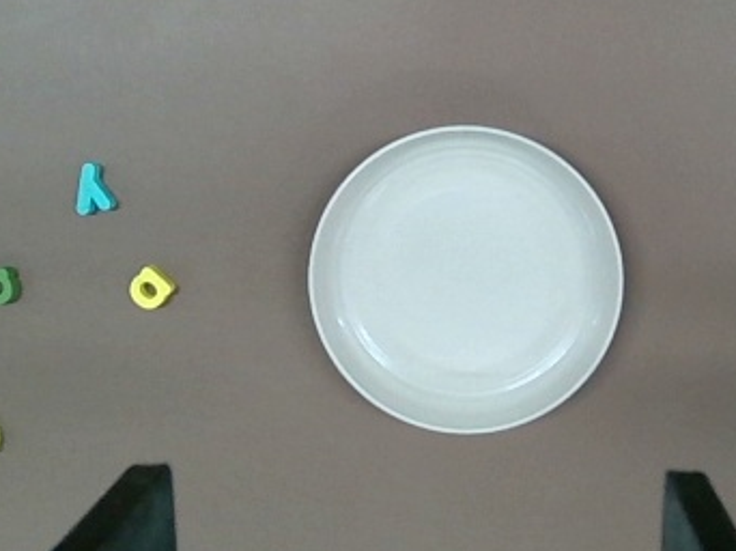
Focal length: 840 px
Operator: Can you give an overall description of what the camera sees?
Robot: A round, pale plate rests on a plain brownish-grey surface. To its left are small colourful letter-shaped pieces, including a blue one, a yellow one and a green one cut off by the photo's edge. Two dark gripper fingers show at the bottom corners.
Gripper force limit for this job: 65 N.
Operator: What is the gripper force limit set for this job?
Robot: The gripper force limit is 65 N.
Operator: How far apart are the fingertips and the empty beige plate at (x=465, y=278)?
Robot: 381 millimetres
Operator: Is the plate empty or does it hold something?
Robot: Empty
